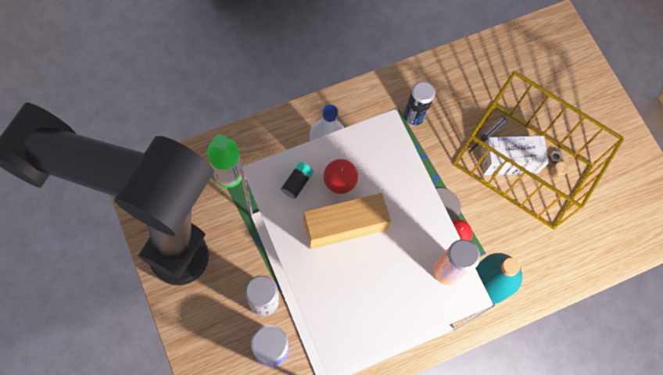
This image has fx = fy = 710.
In this photo, of the cylinder at pixel (559, 170) and the point at (378, 307), the one closer to the camera is the point at (378, 307).
The nearer to the camera, of the point at (459, 164) and the point at (324, 158), is the point at (324, 158).
The bottle at pixel (224, 161) and the cylinder at pixel (559, 170) sit about 0.77 m from each other.
From the viewpoint of this photo, the bottle at pixel (224, 161) is 1.50 m away.
